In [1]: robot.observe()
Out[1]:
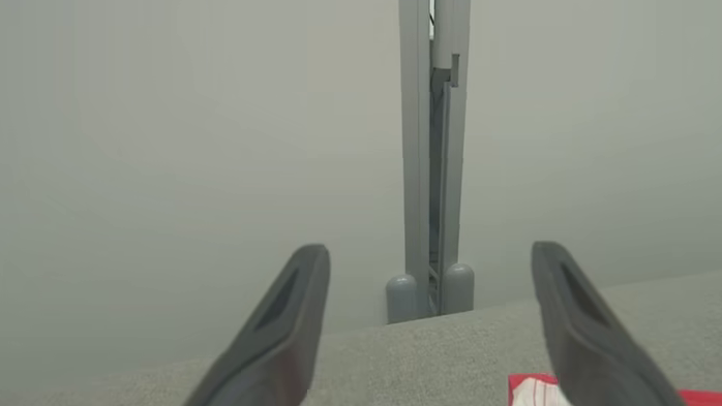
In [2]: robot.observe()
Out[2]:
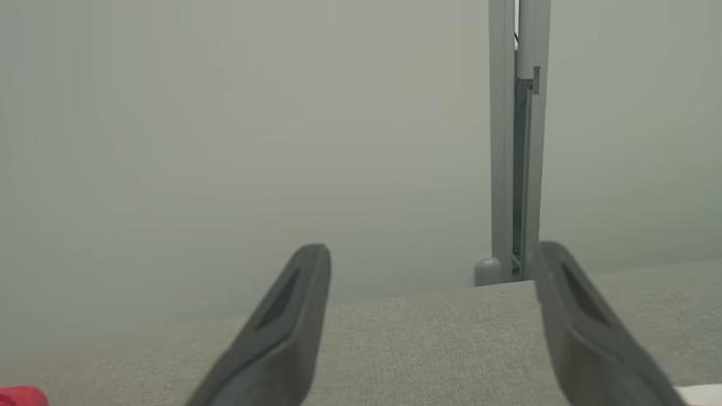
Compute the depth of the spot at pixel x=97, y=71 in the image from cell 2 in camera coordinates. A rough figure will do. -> 25 inches
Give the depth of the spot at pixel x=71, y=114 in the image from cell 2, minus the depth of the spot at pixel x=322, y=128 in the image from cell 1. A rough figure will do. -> 4 inches
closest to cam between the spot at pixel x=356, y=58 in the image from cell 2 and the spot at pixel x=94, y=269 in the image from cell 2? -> the spot at pixel x=356, y=58 in the image from cell 2
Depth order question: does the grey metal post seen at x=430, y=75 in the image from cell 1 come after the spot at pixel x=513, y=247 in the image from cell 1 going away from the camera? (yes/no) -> no
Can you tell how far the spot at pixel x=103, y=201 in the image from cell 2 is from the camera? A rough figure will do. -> 28 inches
